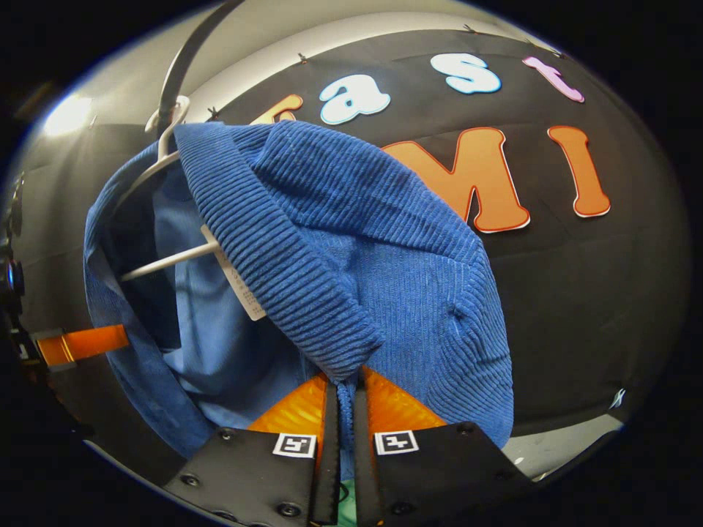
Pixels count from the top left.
Input: Determine whether the spot at (x=504, y=203) or the spot at (x=306, y=125) is closer to the camera.
Output: the spot at (x=306, y=125)
Input: what is distance of the spot at (x=366, y=263) to the camera
I need it in cm.
Output: about 15.0 cm
Input: What is the depth value of the spot at (x=451, y=385)? I need it in cm.
Output: about 12.3 cm
Input: In this picture, how far from the camera is the spot at (x=296, y=397)? I need it in cm.
Output: about 9.8 cm
